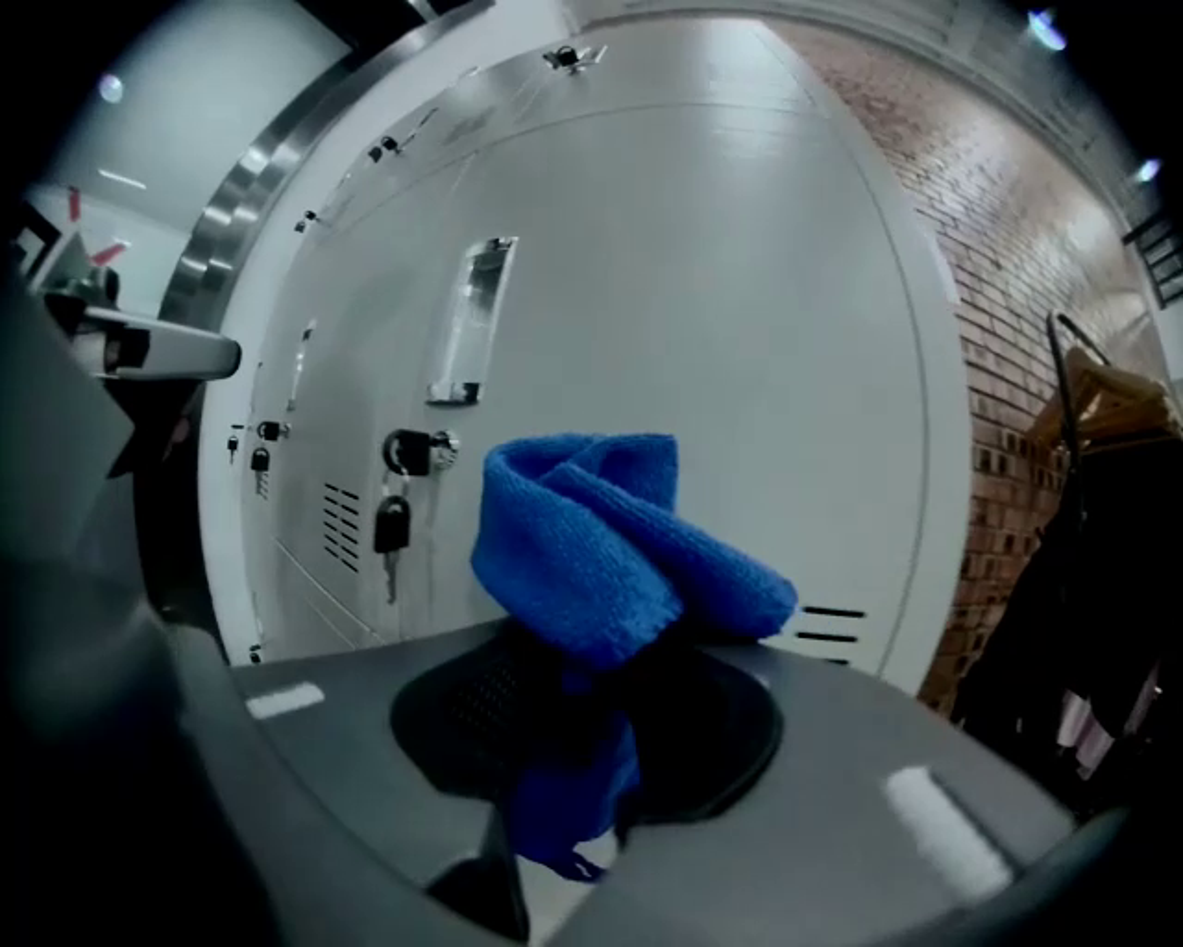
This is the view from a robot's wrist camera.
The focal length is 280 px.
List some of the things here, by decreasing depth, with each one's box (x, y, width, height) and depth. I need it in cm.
1. key: [373, 496, 37, 109]; 11.8 cm
2. key: [383, 429, 48, 48]; 11.4 cm

